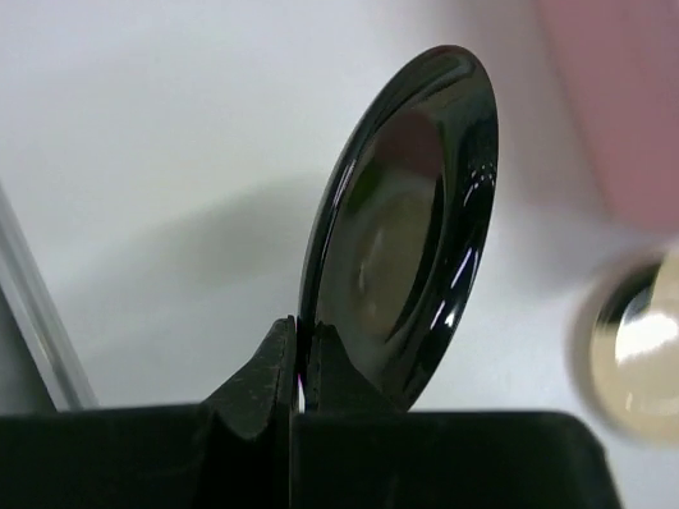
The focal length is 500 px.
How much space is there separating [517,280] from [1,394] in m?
0.385

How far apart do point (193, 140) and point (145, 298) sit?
0.388 ft

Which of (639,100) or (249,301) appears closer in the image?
(639,100)

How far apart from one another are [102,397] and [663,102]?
0.401 metres

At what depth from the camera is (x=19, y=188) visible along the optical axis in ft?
1.135

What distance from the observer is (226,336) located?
1.189 feet

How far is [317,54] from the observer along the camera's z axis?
37.0 centimetres

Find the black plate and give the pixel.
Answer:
[404,234]

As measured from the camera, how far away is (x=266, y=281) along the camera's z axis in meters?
0.365

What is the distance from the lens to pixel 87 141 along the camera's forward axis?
35.1cm

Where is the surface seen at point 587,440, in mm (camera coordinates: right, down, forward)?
(17, 13, 34)

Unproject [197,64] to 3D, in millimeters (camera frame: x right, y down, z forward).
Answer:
(-101, -135, 360)

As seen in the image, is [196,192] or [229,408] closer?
[229,408]

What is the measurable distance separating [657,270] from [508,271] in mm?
121

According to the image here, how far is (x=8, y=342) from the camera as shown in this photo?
0.352 m

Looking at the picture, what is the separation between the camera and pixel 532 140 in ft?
1.273

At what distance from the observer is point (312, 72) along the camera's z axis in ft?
1.213

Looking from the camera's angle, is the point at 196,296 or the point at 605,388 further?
the point at 605,388
